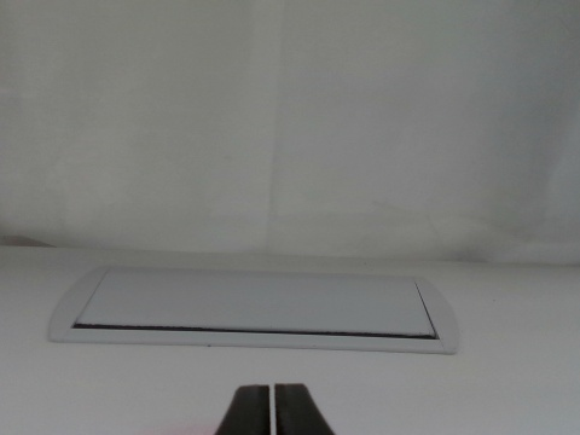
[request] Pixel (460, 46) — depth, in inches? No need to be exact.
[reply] 19 inches.
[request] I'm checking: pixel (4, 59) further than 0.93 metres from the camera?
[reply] No.
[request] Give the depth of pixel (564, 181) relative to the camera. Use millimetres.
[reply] 547 millimetres.
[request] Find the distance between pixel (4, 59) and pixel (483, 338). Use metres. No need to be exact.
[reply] 0.48 metres.
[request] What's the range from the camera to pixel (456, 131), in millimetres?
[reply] 521 millimetres.
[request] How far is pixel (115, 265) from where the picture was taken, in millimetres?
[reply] 543 millimetres.
